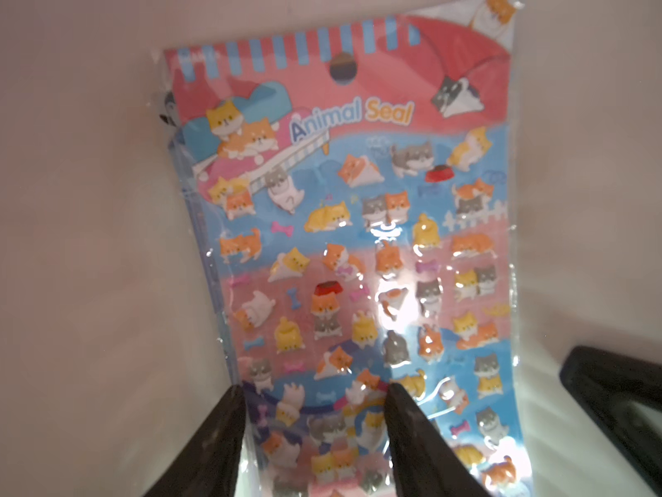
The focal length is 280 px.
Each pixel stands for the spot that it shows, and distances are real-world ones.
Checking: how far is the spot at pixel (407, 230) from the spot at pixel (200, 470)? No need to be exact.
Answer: Around 85 millimetres
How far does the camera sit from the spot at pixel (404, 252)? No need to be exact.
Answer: Around 102 millimetres
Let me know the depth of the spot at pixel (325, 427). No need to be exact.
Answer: Around 95 millimetres
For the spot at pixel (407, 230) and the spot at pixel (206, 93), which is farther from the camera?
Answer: The spot at pixel (407, 230)
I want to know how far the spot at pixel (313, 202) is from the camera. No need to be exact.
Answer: Around 91 millimetres
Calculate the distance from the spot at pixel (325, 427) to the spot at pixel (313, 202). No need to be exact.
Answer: Around 71 millimetres
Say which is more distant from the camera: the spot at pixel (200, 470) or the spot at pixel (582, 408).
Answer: The spot at pixel (582, 408)
